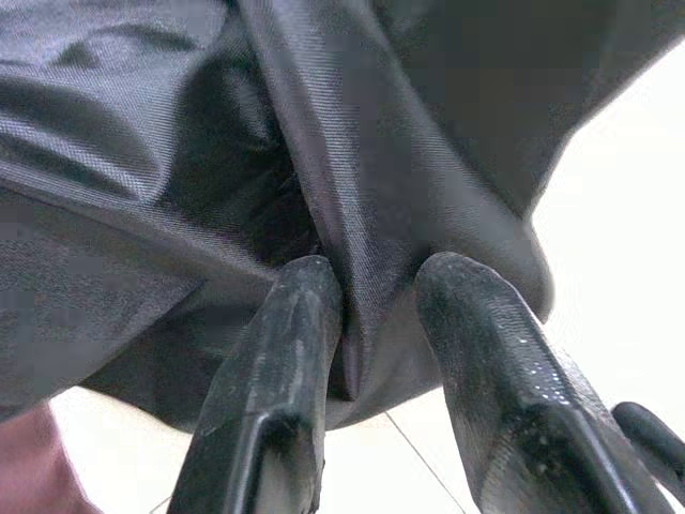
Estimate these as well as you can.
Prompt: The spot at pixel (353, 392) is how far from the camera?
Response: Approximately 11.1 centimeters.

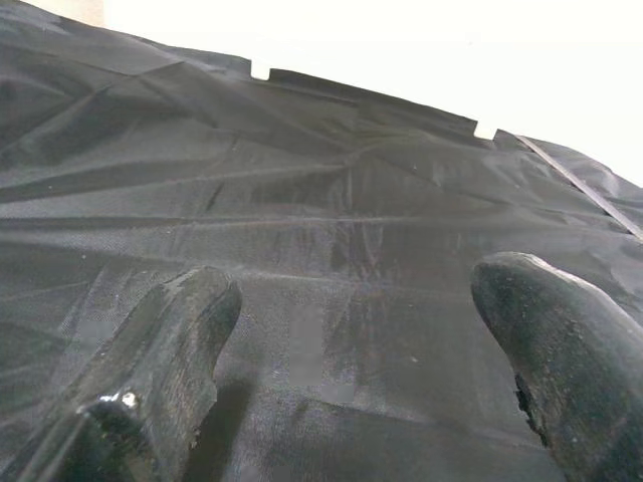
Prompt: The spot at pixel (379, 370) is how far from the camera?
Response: Approximately 15.7 centimeters.

